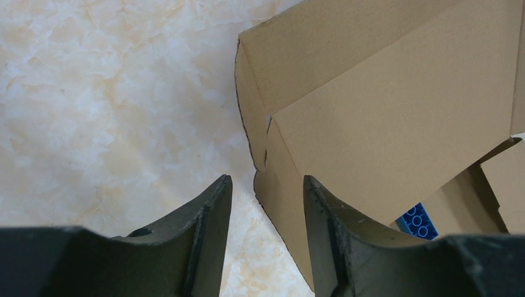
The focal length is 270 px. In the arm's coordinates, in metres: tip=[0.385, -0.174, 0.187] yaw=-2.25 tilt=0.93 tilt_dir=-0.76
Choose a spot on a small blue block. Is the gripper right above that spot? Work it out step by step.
Small blue block: pixel (414, 223)
Where the gripper would land: (251, 172)
Gap right in the image: about 0.194 m
Gap up in the image: about -0.061 m
Image right, in the arm's axes = (cos(yaw), sin(yaw)) = (cos(-2.25), sin(-2.25)) = (-0.628, -0.778)
Image up, in the arm's axes = (-sin(yaw), cos(yaw)) = (0.778, -0.628)
Move = gap right * image right + gap up * image up = 0.194 * (-0.628, -0.778) + (-0.061) * (0.778, -0.628) = (-0.169, -0.113) m
New position = tip + move = (0.385, -0.174) + (-0.169, -0.113) = (0.216, -0.287) m
Distance to move = sqrt((-0.169)^2 + (-0.113)^2) = 0.203 m
Lined up (within 0.02 m)? 0.203 >= 0.02, so no
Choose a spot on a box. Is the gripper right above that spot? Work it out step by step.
Box: pixel (379, 80)
Where the gripper would land: (251, 172)
Gap right in the image: about 0.090 m
Gap up in the image: about 0.074 m
Image right, in the arm's axes = (cos(yaw), sin(yaw)) = (cos(-2.25), sin(-2.25)) = (-0.628, -0.778)
Image up, in the arm's axes = (-sin(yaw), cos(yaw)) = (0.778, -0.628)
Move = gap right * image right + gap up * image up = 0.090 * (-0.628, -0.778) + 0.074 * (0.778, -0.628) = (0.001, -0.116) m
New position = tip + move = (0.385, -0.174) + (0.001, -0.116) = (0.386, -0.290) m
Distance to move = sqrt(0.001^2 + (-0.116)^2) = 0.116 m
Lined up (within 0.02 m)? 0.116 >= 0.02, so no
